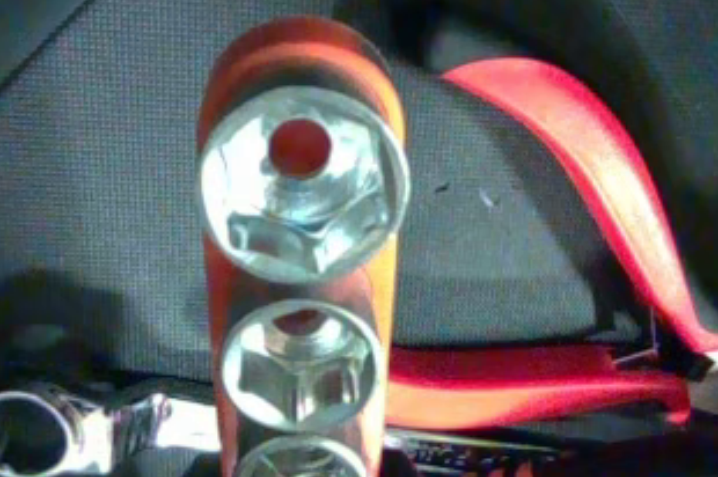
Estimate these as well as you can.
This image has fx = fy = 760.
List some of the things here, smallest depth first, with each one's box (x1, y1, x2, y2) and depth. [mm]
- silver metal socket: [199, 86, 410, 285], 65 mm
- silver metal socket: [220, 299, 387, 433], 71 mm

